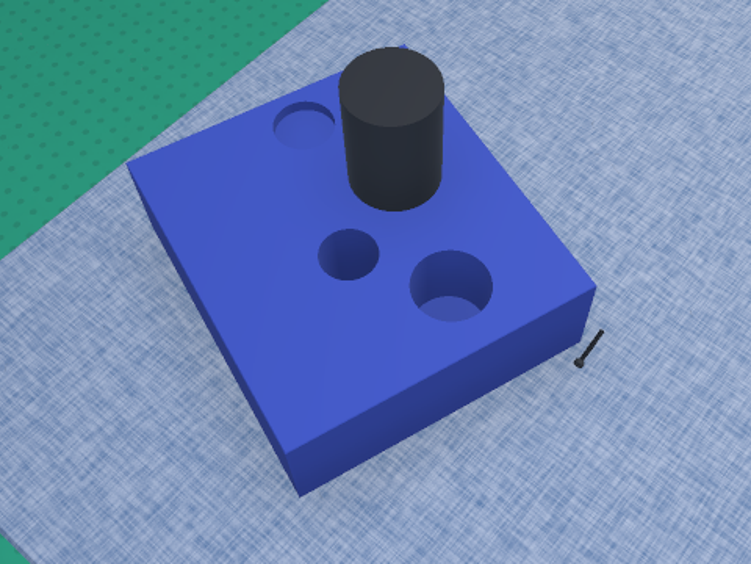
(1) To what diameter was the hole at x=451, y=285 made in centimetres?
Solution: 4.2 cm
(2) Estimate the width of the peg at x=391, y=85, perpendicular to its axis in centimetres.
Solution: 5.0 cm
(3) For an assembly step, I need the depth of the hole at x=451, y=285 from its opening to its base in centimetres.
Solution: 4.6 cm
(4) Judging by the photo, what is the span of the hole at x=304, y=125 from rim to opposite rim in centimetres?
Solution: 3.4 cm
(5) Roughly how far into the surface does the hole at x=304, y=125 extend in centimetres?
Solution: 0.7 cm
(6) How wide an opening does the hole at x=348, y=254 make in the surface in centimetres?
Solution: 3.1 cm
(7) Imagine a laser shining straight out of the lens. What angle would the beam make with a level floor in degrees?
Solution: 59 deg
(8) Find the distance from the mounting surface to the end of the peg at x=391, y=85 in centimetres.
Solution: 6.7 cm
